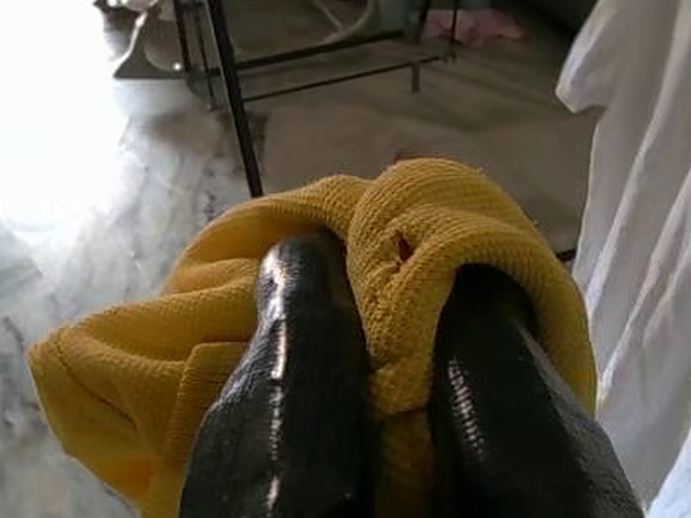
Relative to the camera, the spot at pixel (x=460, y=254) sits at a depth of 0.070 meters.
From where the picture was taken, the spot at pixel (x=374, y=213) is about 0.083 meters away.
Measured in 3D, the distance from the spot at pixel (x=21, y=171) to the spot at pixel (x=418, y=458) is 1.427 meters.
